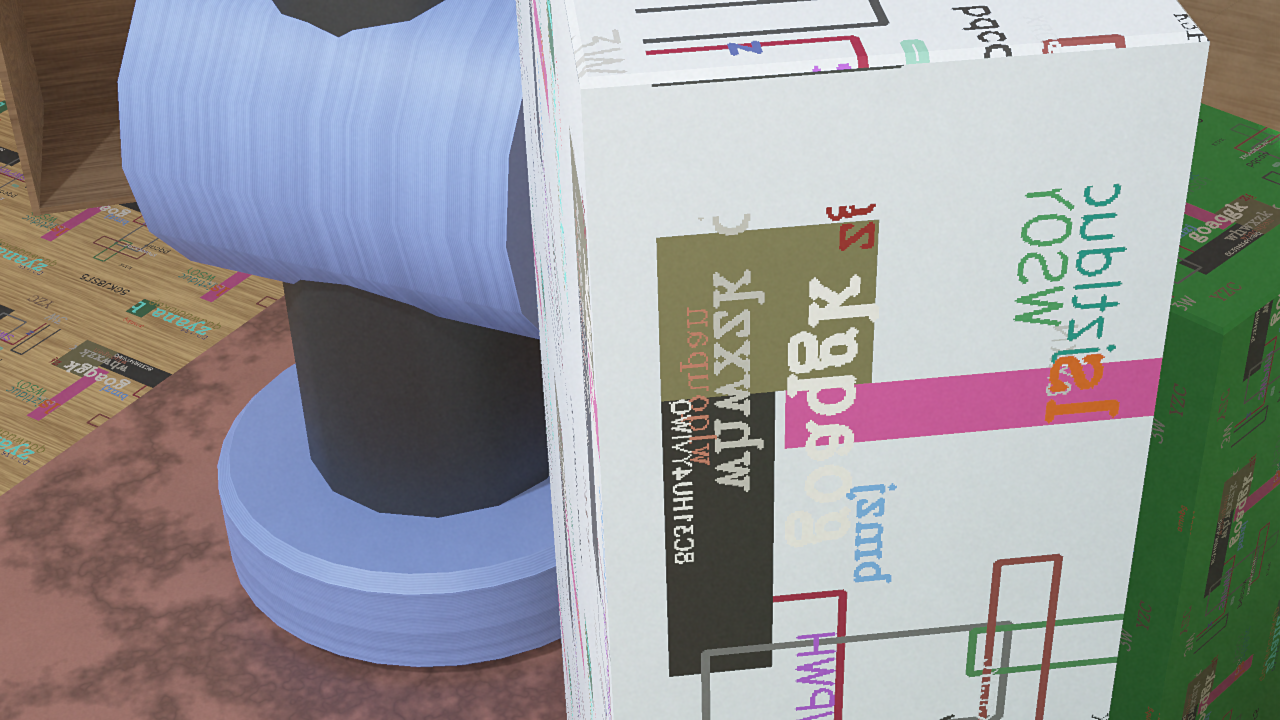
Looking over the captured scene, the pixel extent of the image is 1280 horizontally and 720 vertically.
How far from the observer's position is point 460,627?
0.543 metres

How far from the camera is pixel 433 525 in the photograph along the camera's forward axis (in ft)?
1.813

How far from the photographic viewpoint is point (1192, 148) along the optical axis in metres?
0.192

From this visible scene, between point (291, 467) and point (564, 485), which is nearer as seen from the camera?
point (564, 485)

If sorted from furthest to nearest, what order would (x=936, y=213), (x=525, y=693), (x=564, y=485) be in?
(x=525, y=693) > (x=564, y=485) > (x=936, y=213)

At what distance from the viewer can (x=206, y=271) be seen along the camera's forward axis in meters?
2.015

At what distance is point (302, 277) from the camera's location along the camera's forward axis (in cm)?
52.1

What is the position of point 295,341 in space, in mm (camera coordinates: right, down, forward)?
(-97, -5, 551)

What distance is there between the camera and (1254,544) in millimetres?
383

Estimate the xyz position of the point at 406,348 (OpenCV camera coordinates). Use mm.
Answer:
(-62, -3, 522)

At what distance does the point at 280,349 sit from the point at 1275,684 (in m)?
0.380

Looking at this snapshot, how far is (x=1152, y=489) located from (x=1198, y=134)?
0.249 ft

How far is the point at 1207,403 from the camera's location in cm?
34.2

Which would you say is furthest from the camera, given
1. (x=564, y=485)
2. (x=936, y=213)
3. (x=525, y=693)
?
(x=525, y=693)

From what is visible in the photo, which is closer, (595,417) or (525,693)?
(595,417)

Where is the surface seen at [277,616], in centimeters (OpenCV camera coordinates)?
(-10.4, 7.4, 56.4)

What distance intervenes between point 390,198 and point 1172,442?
0.680 feet

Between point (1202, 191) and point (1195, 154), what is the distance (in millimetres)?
14

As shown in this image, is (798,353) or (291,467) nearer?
(798,353)

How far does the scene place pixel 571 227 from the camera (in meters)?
0.228

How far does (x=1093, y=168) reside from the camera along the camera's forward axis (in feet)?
0.631

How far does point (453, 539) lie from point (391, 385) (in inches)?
1.92

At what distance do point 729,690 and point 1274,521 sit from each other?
195 millimetres
